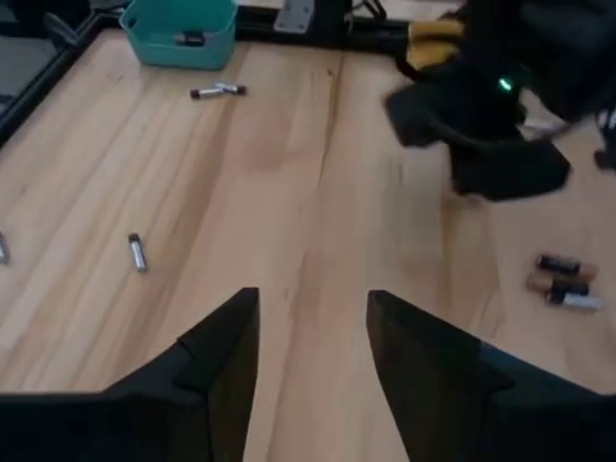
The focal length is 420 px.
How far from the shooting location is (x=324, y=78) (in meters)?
0.59

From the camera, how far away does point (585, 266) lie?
414 mm

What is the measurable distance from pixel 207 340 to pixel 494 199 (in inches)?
12.44

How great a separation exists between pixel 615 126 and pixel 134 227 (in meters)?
0.60

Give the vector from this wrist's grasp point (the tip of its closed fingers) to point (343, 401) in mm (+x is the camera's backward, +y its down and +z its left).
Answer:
(-219, 114, -26)

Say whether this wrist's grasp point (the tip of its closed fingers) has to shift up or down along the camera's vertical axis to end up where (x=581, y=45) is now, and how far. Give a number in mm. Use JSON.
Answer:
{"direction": "up", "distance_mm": 126}

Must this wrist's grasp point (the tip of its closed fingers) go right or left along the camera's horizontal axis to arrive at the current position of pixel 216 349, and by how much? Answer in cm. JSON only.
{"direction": "left", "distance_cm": 1.7}

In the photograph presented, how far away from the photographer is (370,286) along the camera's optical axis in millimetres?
393

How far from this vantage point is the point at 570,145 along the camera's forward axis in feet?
1.74

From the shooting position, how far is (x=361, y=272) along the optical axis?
402 mm

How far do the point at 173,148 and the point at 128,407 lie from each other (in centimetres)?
49.4

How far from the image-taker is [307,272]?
1.306ft

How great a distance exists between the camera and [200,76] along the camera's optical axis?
0.58 meters

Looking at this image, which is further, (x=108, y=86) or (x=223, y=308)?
(x=108, y=86)

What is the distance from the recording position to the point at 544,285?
0.40m

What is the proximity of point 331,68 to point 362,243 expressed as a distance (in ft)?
1.01

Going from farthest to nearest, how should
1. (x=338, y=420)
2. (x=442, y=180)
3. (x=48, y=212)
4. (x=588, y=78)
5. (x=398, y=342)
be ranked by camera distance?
(x=442, y=180)
(x=48, y=212)
(x=338, y=420)
(x=588, y=78)
(x=398, y=342)

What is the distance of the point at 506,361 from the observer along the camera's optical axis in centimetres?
7.0

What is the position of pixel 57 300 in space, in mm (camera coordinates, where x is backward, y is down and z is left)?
(-361, 64, 230)

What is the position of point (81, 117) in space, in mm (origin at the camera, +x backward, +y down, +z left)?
(-516, -147, 294)

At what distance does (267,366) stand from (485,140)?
10.27 inches

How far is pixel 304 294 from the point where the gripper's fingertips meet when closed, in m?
0.28

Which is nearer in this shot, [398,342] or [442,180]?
[398,342]

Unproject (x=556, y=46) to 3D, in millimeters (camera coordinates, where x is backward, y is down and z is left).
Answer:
(-263, -111, -150)

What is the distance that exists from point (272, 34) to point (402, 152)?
0.29 metres

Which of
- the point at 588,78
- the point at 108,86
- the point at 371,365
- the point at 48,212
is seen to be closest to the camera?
the point at 588,78

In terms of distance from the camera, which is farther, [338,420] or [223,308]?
[338,420]
